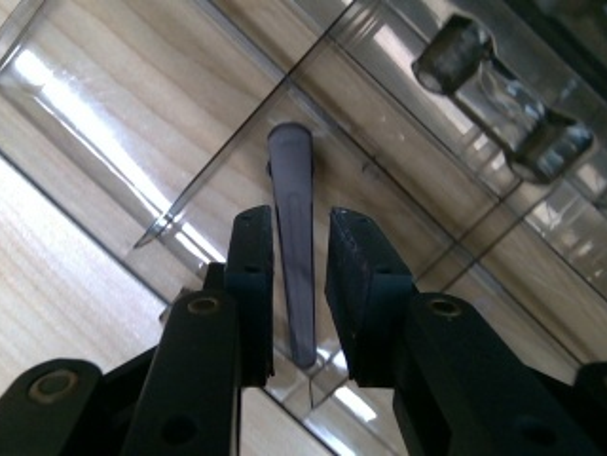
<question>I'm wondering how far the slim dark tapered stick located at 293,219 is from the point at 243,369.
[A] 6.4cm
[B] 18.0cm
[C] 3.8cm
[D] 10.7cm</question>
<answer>C</answer>
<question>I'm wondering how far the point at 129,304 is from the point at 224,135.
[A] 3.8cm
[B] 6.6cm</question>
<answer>B</answer>
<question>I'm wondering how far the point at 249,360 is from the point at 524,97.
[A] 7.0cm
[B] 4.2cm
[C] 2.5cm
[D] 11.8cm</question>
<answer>A</answer>
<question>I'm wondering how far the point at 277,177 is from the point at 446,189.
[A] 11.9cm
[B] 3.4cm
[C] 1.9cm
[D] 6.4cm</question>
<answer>D</answer>
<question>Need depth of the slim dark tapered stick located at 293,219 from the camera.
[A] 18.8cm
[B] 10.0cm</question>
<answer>B</answer>
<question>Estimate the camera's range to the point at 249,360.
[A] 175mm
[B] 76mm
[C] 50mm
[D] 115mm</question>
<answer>B</answer>
